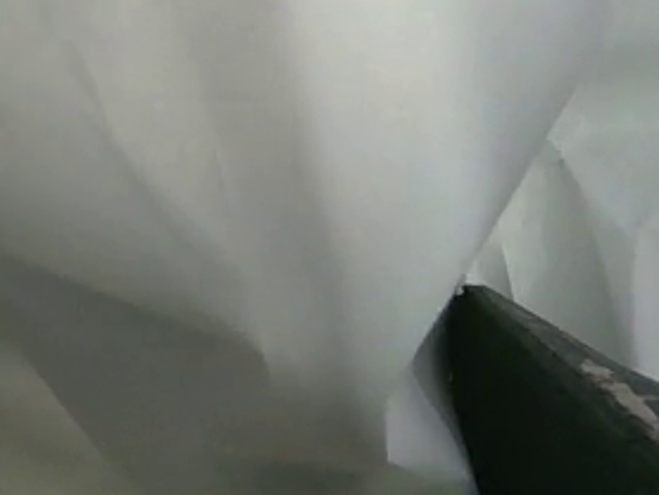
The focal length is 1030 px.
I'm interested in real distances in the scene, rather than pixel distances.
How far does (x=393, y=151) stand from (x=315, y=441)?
0.115 feet

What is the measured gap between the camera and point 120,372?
12.3cm

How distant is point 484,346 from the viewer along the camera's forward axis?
0.434ft

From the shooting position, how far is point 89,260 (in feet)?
0.38

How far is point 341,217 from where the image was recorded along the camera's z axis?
117 mm

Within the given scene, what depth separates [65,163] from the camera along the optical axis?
11.2cm

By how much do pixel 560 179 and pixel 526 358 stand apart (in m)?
0.04

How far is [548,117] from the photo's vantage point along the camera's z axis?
0.472 ft

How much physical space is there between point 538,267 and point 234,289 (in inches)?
2.17

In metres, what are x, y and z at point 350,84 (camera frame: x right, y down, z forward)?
(0.002, -0.018, 0.115)

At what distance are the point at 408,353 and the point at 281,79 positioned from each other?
0.120 feet

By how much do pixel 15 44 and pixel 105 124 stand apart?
14 mm

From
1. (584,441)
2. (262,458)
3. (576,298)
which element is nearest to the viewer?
(584,441)

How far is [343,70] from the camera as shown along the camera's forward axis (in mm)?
114

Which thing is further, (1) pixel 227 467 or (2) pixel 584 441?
(1) pixel 227 467

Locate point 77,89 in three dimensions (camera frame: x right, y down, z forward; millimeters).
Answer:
(-28, -17, 110)

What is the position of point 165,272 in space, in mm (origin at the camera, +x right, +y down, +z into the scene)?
(-19, 3, 115)

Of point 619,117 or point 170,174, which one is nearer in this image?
point 170,174

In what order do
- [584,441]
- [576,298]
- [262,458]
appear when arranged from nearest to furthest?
[584,441]
[262,458]
[576,298]

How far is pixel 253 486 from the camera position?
128mm

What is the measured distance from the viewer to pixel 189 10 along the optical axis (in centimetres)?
11.0

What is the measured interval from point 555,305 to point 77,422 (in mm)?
70
